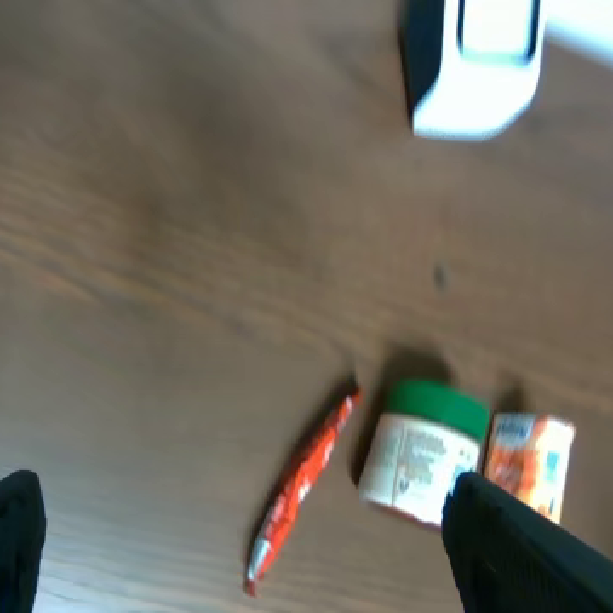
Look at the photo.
Prompt: How much more forward travel do the fingers need to be level with the green-lidded jar? Reply in plain English.
Response: 8.1 in from the fingertips.

Prompt: Would the gripper have to move left or right to meet the green-lidded jar? Reply in plain English.
Response: Right!

